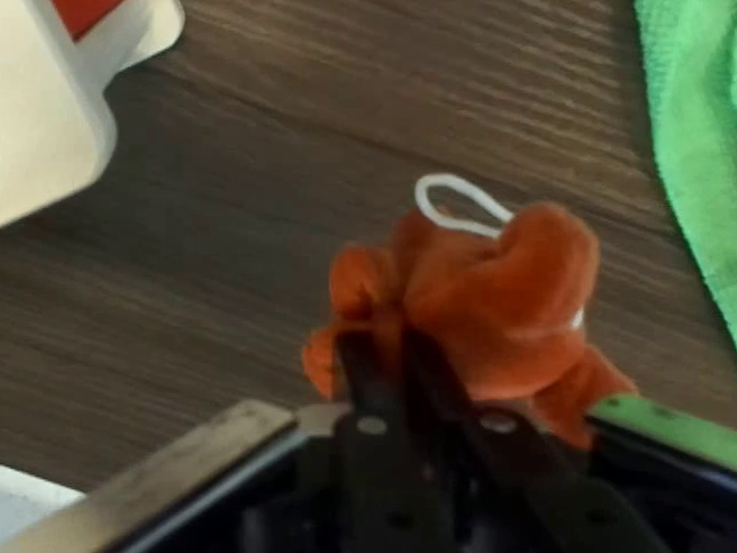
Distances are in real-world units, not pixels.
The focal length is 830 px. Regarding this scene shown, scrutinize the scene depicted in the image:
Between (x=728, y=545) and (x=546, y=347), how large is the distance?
41 mm

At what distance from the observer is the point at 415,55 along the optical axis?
0.759 feet

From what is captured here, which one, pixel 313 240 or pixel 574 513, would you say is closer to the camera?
pixel 574 513

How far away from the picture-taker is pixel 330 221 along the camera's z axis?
0.252 m

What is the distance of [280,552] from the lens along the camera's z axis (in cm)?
11.4

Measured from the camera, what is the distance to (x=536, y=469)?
11.3 centimetres

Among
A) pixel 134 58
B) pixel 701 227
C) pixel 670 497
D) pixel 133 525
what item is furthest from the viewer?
pixel 701 227

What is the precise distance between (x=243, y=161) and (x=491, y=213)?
0.242ft

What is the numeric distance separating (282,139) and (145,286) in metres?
0.066

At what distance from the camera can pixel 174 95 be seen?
0.234 m

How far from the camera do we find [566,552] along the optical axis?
0.092 meters

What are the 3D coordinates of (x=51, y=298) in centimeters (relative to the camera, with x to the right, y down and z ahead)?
(-10.3, 0.7, 26.1)

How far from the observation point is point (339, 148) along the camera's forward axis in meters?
0.242

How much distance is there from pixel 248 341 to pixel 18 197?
5.47 inches

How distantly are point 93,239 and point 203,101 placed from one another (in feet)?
0.186

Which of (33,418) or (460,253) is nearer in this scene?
(460,253)

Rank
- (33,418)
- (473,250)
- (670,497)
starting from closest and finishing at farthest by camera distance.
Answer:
1. (670,497)
2. (473,250)
3. (33,418)

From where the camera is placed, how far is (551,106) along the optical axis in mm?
239

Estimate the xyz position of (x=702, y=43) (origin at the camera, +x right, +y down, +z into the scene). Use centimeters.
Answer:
(8.2, -5.8, 22.3)

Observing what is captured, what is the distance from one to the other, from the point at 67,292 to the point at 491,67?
14.6 cm

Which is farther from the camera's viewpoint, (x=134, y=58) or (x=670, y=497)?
(x=134, y=58)

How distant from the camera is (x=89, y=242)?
0.253m

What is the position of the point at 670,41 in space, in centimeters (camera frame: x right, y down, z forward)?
(7.4, -5.8, 22.2)
